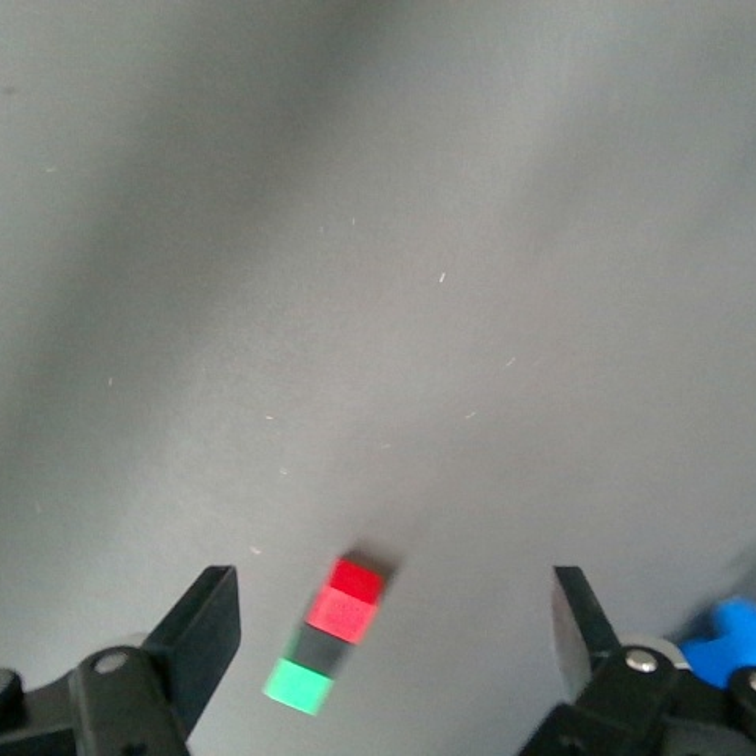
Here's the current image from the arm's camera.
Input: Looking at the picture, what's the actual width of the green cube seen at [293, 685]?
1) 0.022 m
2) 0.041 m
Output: 2) 0.041 m
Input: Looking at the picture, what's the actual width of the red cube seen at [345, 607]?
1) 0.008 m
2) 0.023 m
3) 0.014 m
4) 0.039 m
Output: 4) 0.039 m
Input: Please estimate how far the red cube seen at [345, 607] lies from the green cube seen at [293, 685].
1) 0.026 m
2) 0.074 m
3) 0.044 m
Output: 2) 0.074 m
